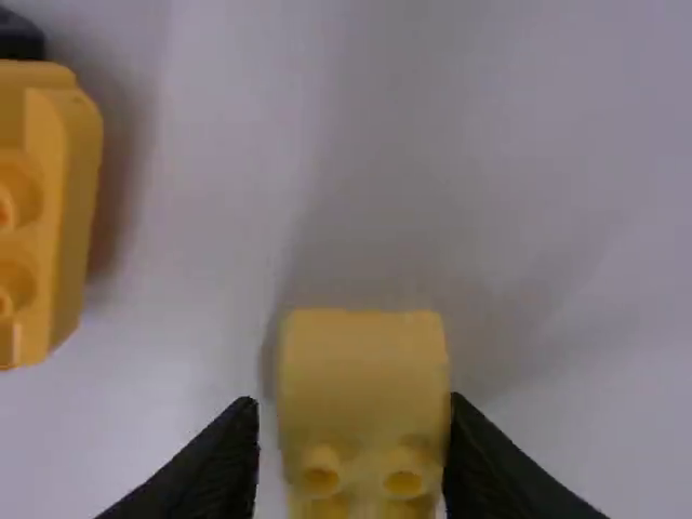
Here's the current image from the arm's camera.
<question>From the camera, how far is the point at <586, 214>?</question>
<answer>7.9 cm</answer>
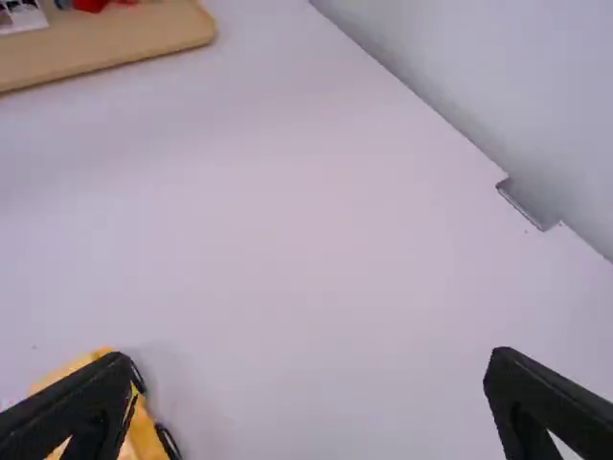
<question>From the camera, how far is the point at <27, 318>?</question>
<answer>25.6 cm</answer>
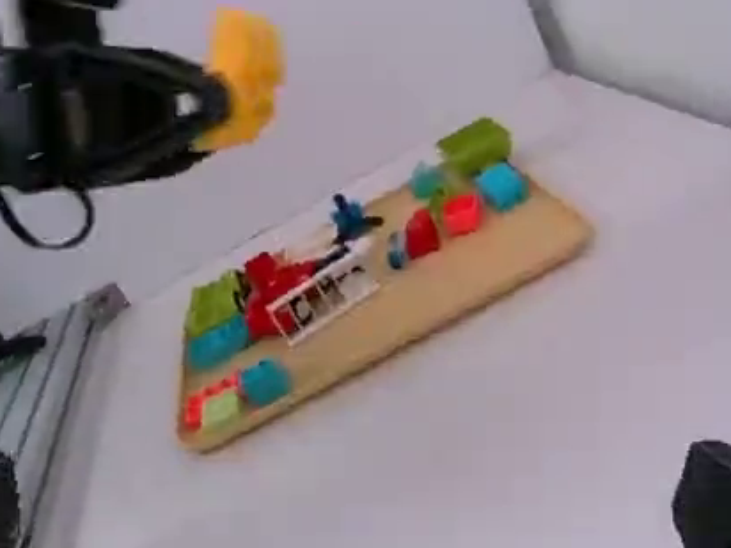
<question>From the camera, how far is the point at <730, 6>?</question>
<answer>55.2 cm</answer>
